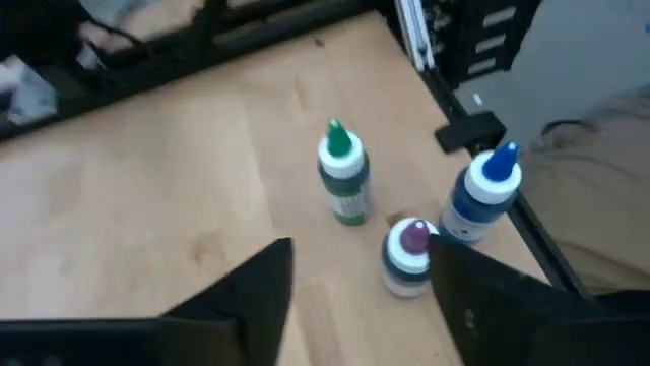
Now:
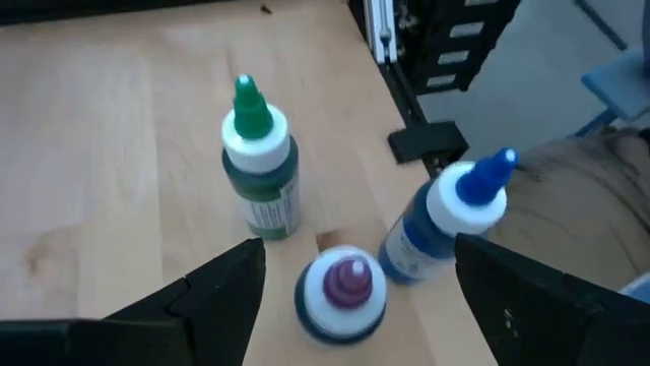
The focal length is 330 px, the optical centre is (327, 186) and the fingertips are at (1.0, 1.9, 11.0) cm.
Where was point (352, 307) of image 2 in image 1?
[421, 252]
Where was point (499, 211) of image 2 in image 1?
[516, 183]
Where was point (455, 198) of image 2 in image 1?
[483, 179]
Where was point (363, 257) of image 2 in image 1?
[424, 222]
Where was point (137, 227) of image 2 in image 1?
[257, 226]
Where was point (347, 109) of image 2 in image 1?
[398, 116]
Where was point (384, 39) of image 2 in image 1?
[421, 50]
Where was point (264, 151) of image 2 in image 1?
[349, 163]
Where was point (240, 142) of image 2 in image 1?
[331, 160]
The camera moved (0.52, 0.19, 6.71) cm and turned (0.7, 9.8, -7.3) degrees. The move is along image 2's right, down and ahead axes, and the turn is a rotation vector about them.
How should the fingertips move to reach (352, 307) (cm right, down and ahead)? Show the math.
Same point in image 1: (421, 252)
Lens distortion: small
Corrected for the turn = (421, 252) rotated by (-0.7, -9.8, 7.3) degrees = (354, 262)
Disparity in y = 262 - 307 = -45 px
Pixels from centre = 262 - 186 = 76 px
Depth = (focal length * move down - pixels from centre * move ahead) / disparity = (330 * 0.19 - 76 * 6.71) / (-45) = (62.7 - 509.96) / (-45) = -447.26 / (-45) = 9.9 cm
Right of the camera = (x - centre x) * depth / focal length = (352 - 327) * 9.9 / 330 = 0.8 cm
Down from the camera = (y - centre y) * depth / focal length = (307 - 186) * 9.9 / 330 = 3.6 cm
Offset = (right, down, depth) - fingertips = (0.8, 3.6, 9.9) - (1.0, 1.9, 11.0) = (-0.2, 1.7, -1.1) cm
If I closed now, would that point be between the fingertips? maybe
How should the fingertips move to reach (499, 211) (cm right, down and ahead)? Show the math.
Same point in image 1: (516, 183)
Lens distortion: small
Corrected for the turn = (516, 183) rotated by (-0.7, -9.8, 7.3) degrees = (446, 206)
Disparity in x = 446 - 499 = -53 px
Pixels from centre = 446 - 327 = 119 px
Depth = (focal length * move right - pixels from centre * move ahead) / disparity = (330 * 0.52 - 119 * 6.71) / (-53) = (171.6 - 798.49) / (-53) = -626.89 / (-53) = 11.8 cm
Right of the camera = (x - centre x) * depth / focal length = (499 - 327) * 11.8 / 330 = 6.2 cm
Down from the camera = (y - centre y) * depth / focal length = (211 - 186) * 11.8 / 330 = 0.9 cm
Offset = (right, down, depth) - fingertips = (6.2, 0.9, 11.8) - (1.0, 1.9, 11.0) = (5.2, -1.0, 0.8) cm
If I closed now, would that point be between the fingertips? no
